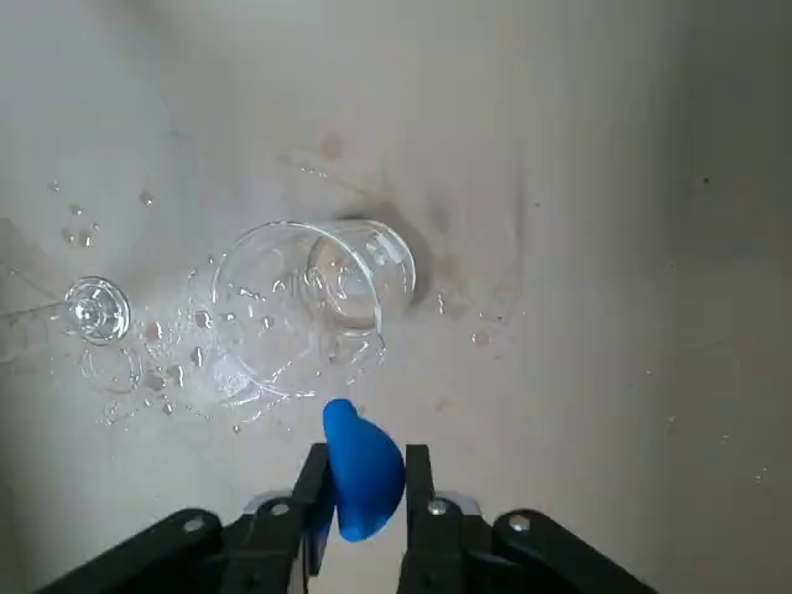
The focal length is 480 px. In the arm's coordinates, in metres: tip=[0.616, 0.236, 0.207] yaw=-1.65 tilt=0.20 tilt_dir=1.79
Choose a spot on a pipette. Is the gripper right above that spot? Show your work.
Pipette: at (361, 470)
Where the gripper would land: (371, 466)
Offset right in the picture ≈ 0.001 m
Offset up in the picture ≈ 0.009 m
Picture right, in the arm's axes = (cos(yaw), sin(yaw)) = (cos(-1.65), sin(-1.65)) = (-0.079, -0.997)
Picture up, in the arm's axes = (-sin(yaw), cos(yaw)) = (0.997, -0.079)
Move = offset right · picture right + offset up · picture up = 0.001 · (-0.079, -0.997) + 0.009 · (0.997, -0.079) = (0.009, -0.002) m
Target = tip + move = (0.616, 0.236) + (0.009, -0.002) = (0.625, 0.234) m
Distance to move = √(0.009² + (-0.002)²) = 0.009 m
Lined up (within 0.02 m)? 0.009 < 0.02, so yes
